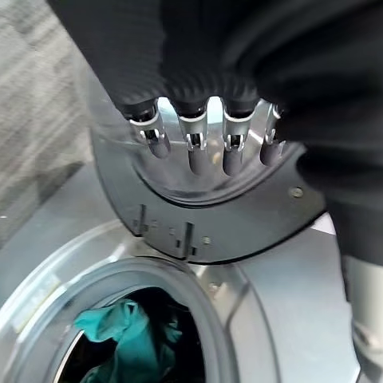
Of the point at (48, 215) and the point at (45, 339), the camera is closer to the point at (45, 339).
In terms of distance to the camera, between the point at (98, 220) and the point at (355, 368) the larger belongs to the point at (98, 220).
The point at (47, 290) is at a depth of forty centimetres.
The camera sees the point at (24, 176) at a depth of fifty-eight centimetres.
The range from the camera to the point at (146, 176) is thirty-five centimetres.
